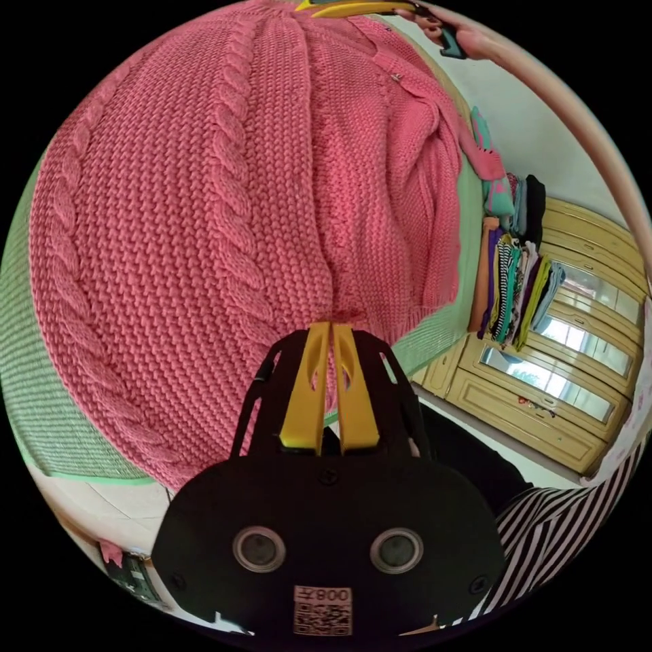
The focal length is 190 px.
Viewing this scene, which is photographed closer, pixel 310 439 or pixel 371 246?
pixel 310 439

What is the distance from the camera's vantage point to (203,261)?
98 millimetres

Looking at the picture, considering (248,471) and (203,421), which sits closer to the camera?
(248,471)

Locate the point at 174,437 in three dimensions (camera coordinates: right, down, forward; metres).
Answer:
(-0.117, 0.080, 0.103)

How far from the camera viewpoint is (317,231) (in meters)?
0.136

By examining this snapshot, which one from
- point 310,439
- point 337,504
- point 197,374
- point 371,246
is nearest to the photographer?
point 337,504

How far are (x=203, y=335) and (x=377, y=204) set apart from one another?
0.573 ft

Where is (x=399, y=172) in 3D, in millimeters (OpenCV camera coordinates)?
(76, -173, 156)

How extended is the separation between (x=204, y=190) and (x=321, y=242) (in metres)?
0.094

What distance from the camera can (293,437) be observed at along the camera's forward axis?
0.063 m

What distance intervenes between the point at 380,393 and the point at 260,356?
95 millimetres

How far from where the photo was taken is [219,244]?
0.329 ft

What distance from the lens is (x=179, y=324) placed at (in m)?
0.098

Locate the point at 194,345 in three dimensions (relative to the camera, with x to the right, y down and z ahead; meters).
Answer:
(-0.087, 0.008, 0.106)

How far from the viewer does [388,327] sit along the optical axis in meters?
0.215

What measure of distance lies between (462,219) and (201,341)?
1.765 feet

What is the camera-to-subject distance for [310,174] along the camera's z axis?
0.372 ft

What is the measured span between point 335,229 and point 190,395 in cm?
16.7

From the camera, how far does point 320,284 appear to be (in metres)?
0.146

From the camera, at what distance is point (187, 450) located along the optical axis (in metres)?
0.110

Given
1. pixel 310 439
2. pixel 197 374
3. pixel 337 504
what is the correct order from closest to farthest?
pixel 337 504
pixel 310 439
pixel 197 374

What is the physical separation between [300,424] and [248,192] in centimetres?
13.4

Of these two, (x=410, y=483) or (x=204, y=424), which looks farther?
(x=204, y=424)
